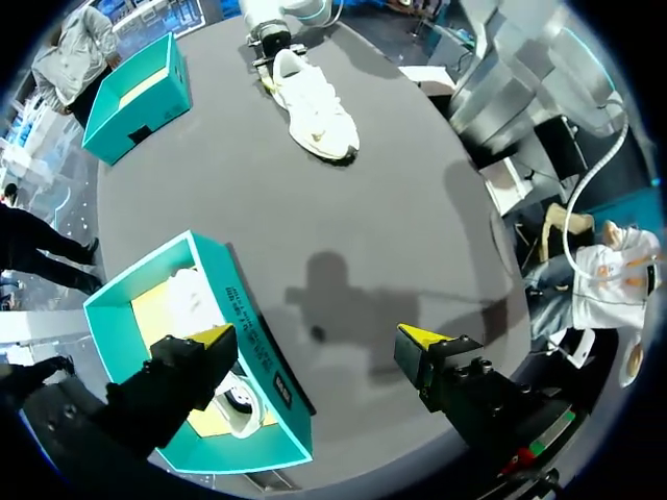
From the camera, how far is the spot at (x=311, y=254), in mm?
389 mm
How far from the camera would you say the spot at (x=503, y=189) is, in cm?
71 cm
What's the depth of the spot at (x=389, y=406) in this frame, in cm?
36 cm
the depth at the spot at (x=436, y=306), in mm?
396 mm
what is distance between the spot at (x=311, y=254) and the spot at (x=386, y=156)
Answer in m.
0.26 m
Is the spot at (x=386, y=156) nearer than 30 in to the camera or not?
Yes
